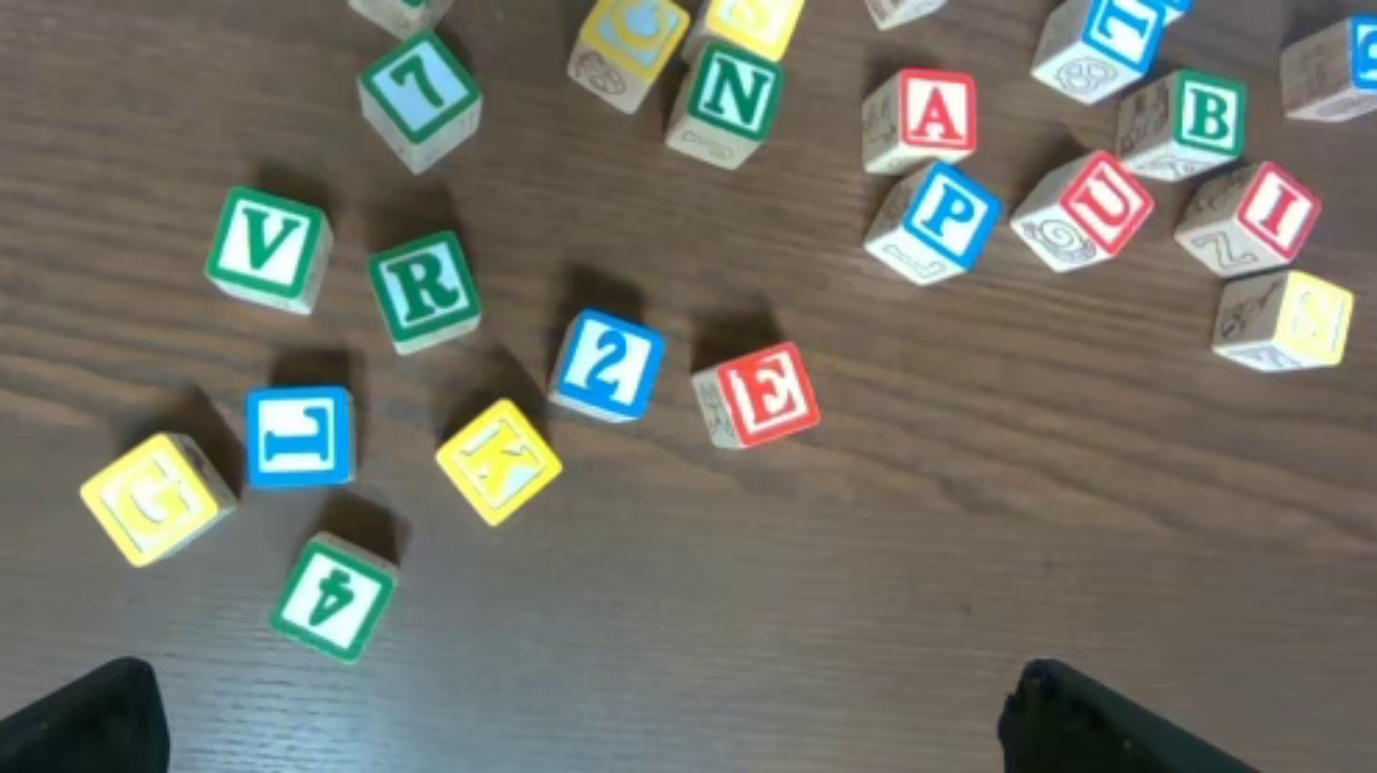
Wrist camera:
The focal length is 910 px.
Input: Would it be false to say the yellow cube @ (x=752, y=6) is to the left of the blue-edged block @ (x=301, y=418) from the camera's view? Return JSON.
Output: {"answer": "yes"}
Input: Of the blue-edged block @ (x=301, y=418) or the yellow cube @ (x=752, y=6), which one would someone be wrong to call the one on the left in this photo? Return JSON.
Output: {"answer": "the yellow cube"}
